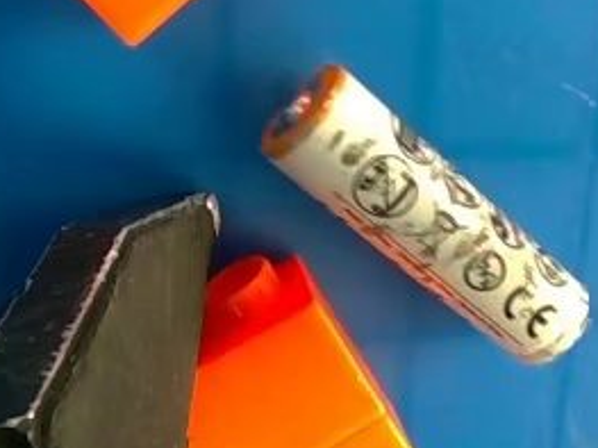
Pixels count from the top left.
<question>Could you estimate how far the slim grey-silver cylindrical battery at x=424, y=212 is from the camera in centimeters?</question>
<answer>10.8 centimeters.</answer>
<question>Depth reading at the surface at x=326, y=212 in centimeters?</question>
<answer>12.0 centimeters.</answer>
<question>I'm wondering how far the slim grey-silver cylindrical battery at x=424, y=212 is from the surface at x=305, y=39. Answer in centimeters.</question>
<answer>2.6 centimeters.</answer>
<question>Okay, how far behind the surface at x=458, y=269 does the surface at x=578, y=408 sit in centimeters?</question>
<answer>3.2 centimeters.</answer>
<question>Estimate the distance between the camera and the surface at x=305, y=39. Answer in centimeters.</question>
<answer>11.1 centimeters.</answer>
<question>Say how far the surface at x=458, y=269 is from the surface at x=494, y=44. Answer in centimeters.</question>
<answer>3.1 centimeters.</answer>
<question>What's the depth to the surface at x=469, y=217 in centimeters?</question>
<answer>11.1 centimeters.</answer>
